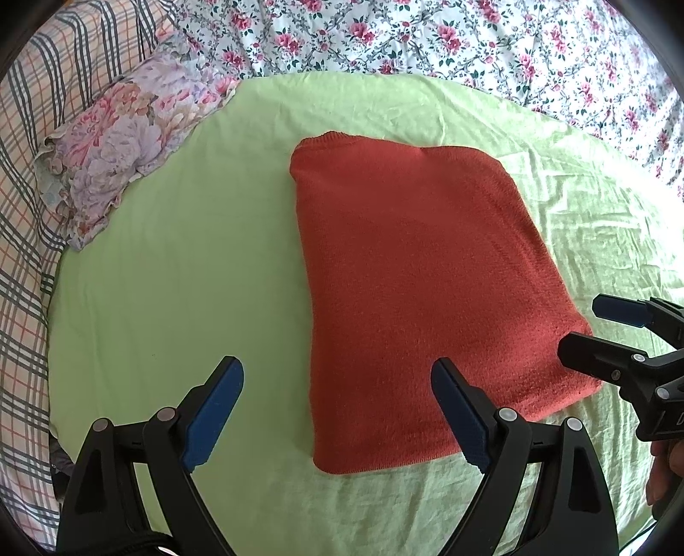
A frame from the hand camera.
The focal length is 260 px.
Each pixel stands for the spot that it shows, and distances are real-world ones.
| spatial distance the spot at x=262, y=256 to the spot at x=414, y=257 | 5.7 in. |
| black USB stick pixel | No black USB stick in view. |
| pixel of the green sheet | x=180, y=265 |
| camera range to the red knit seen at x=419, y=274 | 7.0 in. |
